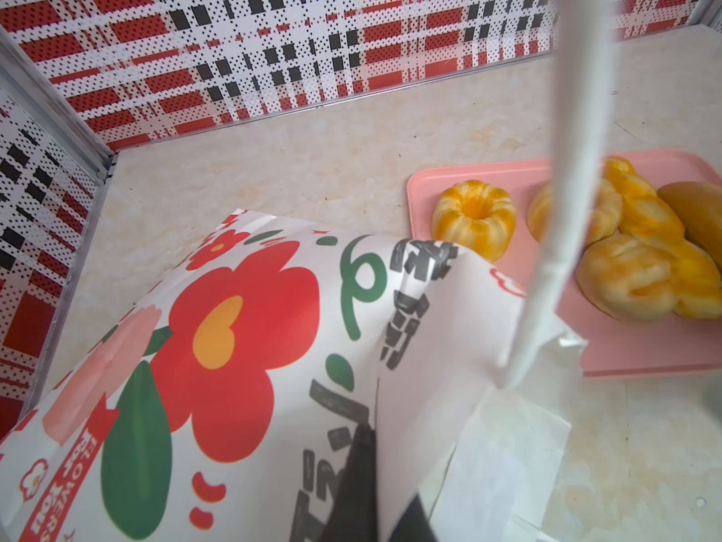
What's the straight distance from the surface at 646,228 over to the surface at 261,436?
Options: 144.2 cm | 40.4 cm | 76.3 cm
40.4 cm
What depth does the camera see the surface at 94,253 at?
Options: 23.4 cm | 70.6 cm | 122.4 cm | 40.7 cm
40.7 cm
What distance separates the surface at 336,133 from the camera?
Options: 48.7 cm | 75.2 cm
48.7 cm
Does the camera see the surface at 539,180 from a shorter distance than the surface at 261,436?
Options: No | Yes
No
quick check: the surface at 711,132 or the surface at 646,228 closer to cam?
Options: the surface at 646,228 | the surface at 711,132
the surface at 646,228
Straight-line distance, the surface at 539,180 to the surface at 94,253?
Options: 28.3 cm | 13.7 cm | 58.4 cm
58.4 cm
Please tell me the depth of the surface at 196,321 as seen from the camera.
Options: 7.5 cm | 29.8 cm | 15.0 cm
15.0 cm
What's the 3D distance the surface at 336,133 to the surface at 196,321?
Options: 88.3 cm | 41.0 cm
41.0 cm
